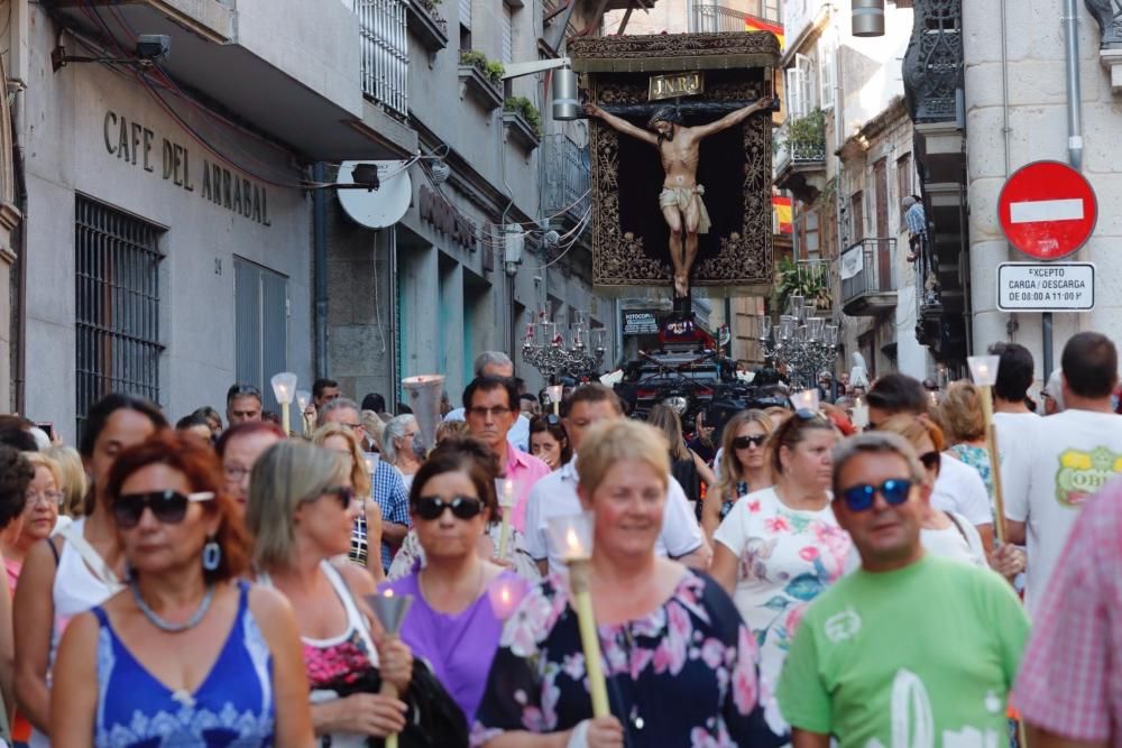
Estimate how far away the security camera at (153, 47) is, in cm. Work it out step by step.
Edges: (135, 47), (170, 47)
Real size ~ 22.0 cm
Apparent size = 170 - 135 = 35 px
Focal length ~ 2210 px
Depth = focal length * real size / apparent size = 2210 * 22.0 / 35 = 1389.1 cm
